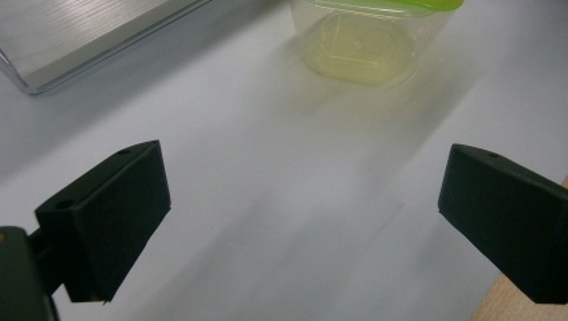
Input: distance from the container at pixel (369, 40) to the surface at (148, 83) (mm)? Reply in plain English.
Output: It comes to 144 mm.
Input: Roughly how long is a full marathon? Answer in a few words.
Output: About 42 kilometres
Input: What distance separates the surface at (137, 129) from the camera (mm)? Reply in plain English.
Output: 160 mm or so.
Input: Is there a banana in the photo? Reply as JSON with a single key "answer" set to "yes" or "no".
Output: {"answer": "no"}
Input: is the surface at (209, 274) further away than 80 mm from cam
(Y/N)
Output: Y
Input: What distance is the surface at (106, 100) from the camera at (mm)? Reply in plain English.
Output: Somewhere near 172 mm.
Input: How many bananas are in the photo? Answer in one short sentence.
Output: There are no bananas in the photo.
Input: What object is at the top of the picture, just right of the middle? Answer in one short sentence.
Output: It is a clear plastic container with a green rim or lid.
